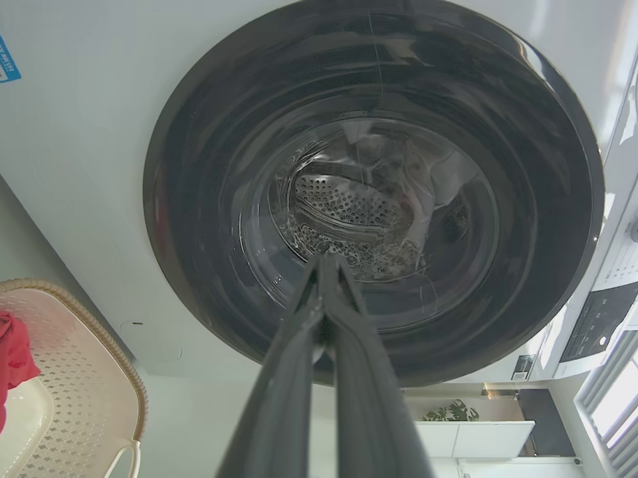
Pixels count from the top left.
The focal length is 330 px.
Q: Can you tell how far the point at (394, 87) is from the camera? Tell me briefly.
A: About 283mm.
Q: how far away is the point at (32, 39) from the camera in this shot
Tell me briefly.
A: That's 291mm.
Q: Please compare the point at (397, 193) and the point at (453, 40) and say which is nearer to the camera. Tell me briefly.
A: That would be the point at (453, 40).
